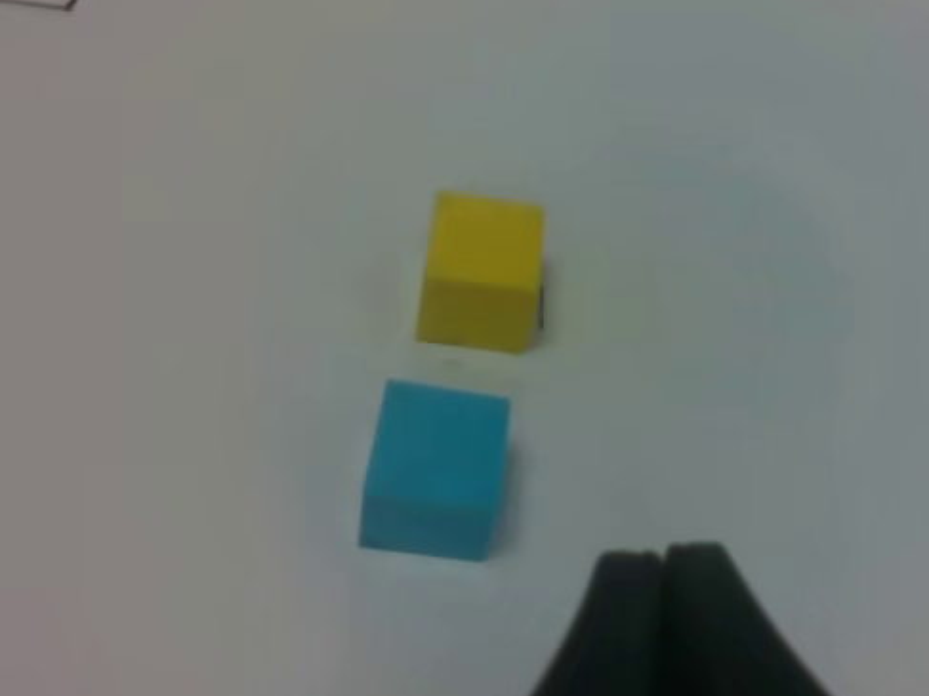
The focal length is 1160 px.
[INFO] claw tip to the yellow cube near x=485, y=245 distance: 29.3 cm
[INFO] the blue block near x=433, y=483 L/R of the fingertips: left
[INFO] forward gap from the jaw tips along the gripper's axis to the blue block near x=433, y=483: 20.5 cm
